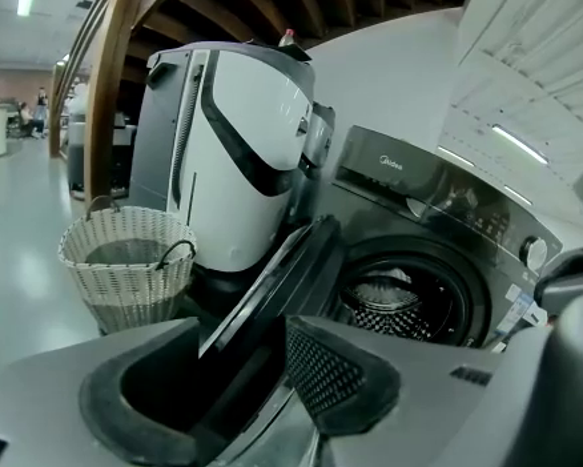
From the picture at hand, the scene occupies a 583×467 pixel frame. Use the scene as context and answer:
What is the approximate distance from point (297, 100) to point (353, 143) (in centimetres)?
35.0

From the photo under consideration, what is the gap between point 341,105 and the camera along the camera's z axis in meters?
1.53

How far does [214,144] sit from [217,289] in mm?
553

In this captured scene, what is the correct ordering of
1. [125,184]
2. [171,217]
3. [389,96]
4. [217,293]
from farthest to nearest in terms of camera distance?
1. [389,96]
2. [125,184]
3. [217,293]
4. [171,217]

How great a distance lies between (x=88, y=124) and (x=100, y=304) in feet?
3.67

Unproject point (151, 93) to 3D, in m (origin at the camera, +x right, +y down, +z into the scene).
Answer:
(-0.512, -0.546, 0.540)

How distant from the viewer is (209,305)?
78.9cm

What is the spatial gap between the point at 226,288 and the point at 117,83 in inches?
51.37

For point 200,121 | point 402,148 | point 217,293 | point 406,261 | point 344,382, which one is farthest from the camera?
point 217,293

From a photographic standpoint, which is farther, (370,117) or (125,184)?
(370,117)

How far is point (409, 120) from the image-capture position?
147.4 cm

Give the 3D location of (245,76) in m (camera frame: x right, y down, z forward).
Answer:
(-0.115, -0.472, 0.492)

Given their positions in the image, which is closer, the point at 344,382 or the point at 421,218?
the point at 344,382

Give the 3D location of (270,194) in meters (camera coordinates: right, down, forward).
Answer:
(-0.071, -0.138, 0.705)

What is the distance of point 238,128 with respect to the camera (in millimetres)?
550

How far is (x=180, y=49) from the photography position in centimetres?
47.1

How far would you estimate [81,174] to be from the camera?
89.8cm

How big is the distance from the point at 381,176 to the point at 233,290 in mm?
657

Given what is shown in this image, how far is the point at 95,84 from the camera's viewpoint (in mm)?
588

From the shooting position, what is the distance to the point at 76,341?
40.9 centimetres

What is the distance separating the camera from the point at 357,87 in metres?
1.45

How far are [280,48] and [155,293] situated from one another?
913 millimetres

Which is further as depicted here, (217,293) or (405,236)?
(217,293)
